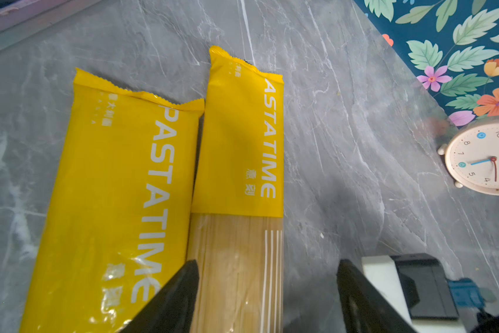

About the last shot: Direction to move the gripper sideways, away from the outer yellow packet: right.
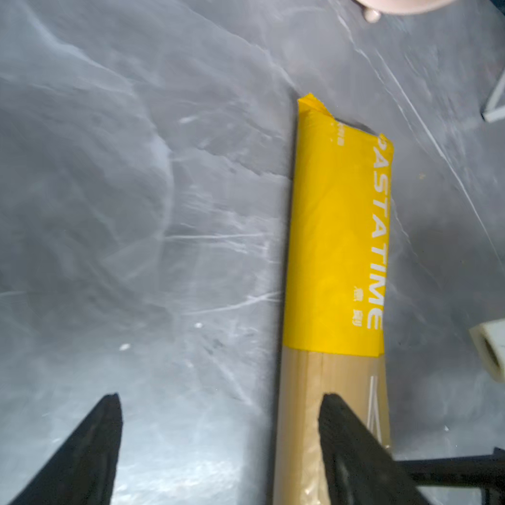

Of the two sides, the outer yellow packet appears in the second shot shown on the right.
